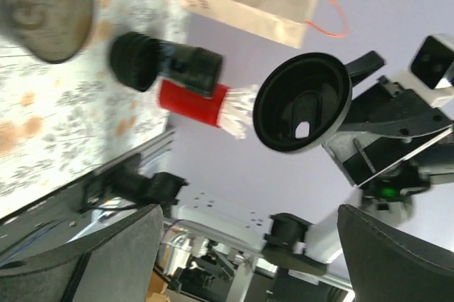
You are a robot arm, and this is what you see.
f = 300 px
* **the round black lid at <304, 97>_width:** 8.6 cm
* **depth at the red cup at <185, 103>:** 70.4 cm
